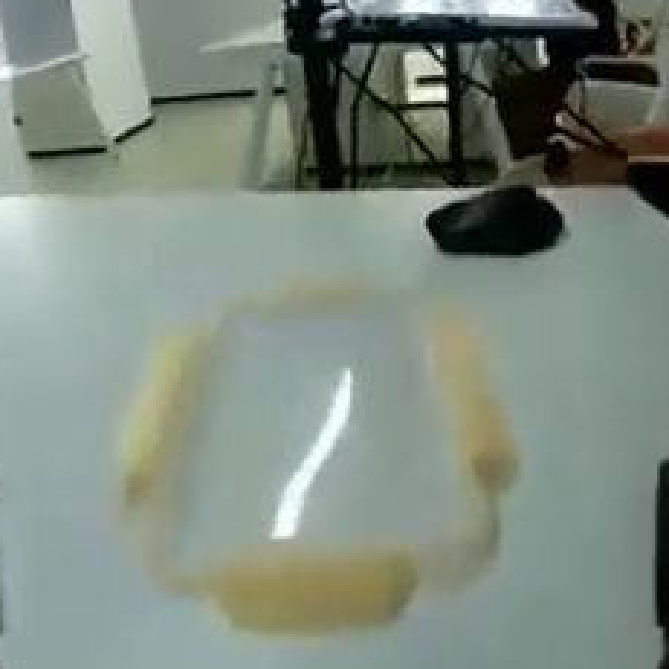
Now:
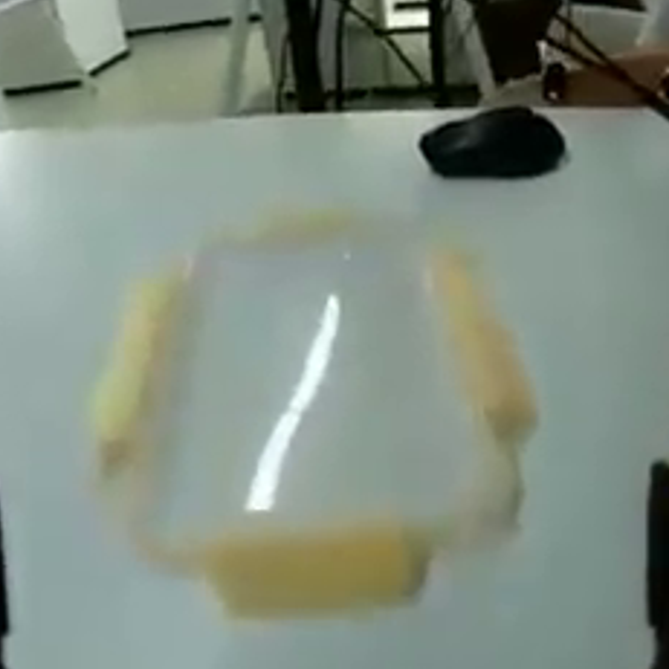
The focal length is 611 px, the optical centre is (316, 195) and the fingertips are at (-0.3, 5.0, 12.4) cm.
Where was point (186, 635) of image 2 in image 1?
[197, 652]
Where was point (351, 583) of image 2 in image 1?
[342, 609]
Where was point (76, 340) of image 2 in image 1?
[101, 390]
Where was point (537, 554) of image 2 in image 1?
[519, 584]
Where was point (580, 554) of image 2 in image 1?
[557, 585]
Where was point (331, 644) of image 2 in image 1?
[330, 661]
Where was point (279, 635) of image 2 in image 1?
[285, 653]
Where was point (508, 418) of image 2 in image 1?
[490, 466]
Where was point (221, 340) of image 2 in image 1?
[240, 395]
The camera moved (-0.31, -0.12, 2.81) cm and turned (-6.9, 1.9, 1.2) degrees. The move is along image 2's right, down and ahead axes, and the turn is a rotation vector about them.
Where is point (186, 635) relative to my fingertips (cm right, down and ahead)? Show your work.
In image 1: (197, 652)
Lens distortion: too large to triangulate
Estimated depth ~ 14.7 cm
Right of the camera ~ -3.9 cm
Down from the camera ~ 13.4 cm
Offset = (right, down, depth) - fingertips = (-3.9, 13.4, 14.7) - (-0.3, 5.0, 12.4) = (-3.6, 8.4, 2.3) cm
Between the fingers? no
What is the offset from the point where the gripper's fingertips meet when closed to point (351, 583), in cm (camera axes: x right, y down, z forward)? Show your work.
In image 1: (342, 609)
Lens distortion: too large to triangulate
Estimated depth ~ 15.9 cm
Right of the camera ~ 1.1 cm
Down from the camera ~ 11.9 cm
Offset = (right, down, depth) - fingertips = (1.1, 11.9, 15.9) - (-0.3, 5.0, 12.4) = (1.4, 6.9, 3.5) cm
Between the fingers? no
